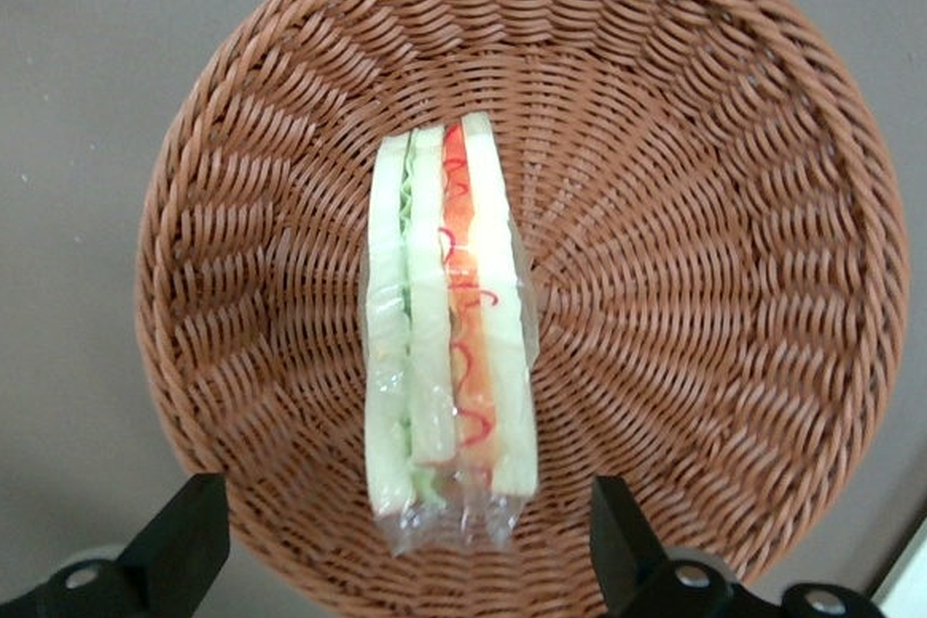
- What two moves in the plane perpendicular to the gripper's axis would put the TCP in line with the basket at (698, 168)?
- right by 0.116 m, then up by 0.086 m
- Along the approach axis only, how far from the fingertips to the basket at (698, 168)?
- about 0.117 m
